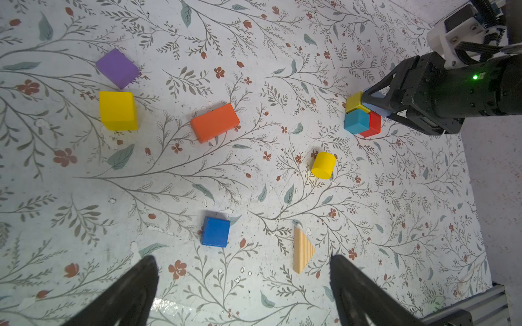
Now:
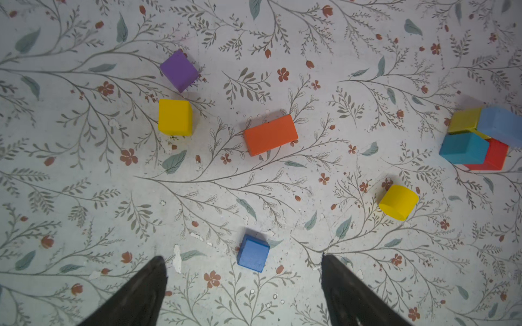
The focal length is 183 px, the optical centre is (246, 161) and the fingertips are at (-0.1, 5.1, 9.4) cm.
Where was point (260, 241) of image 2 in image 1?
[221, 220]
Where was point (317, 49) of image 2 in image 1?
[244, 53]
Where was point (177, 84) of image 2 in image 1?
[116, 81]
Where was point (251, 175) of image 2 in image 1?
[203, 160]
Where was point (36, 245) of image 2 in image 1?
out of view
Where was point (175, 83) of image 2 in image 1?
[114, 80]
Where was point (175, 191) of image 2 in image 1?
[125, 186]
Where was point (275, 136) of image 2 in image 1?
[221, 123]
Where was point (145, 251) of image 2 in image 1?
[95, 257]
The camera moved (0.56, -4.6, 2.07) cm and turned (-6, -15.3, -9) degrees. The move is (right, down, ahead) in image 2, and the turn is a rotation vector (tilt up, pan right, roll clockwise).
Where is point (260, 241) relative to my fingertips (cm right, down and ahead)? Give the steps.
Same point in image 1: (221, 220)
Lens distortion: small
Corrected for the turn = (221, 220) rotated by (6, 15.3, 9) degrees = (263, 198)
Parallax in y = 198 - 241 = -43 px
Pixels from centre = 198 - 161 = 37 px
Depth = (focal length · move down - pixels from centre · move ahead) / parallax = (183 · (-4.6) - 37 · 2.07) / (-43) = (-841.8 - 76.59) / (-43) = -918.39 / (-43) = 21.4 cm
Right of the camera ≈ 1.7 cm
Down from the camera ≈ 8.8 cm
From the fingertips = (right, down, depth) - fingertips = (1.7, 8.8, 21.4) - (-0.1, 5.1, 9.4) = (1.8, 3.7, 12.0) cm
Between the fingers? no
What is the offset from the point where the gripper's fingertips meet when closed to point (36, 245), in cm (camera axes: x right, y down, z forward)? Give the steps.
Same point in image 1: out of view, so can't triangulate
Depth by eye ≈ 19.3 cm
Right of the camera ≈ -22.2 cm
Down from the camera ≈ 8.4 cm
From the fingertips = (right, down, depth) - fingertips = (-22.2, 8.4, 19.3) - (-0.1, 5.1, 9.4) = (-22.1, 3.3, 9.9) cm
Between the fingers? no
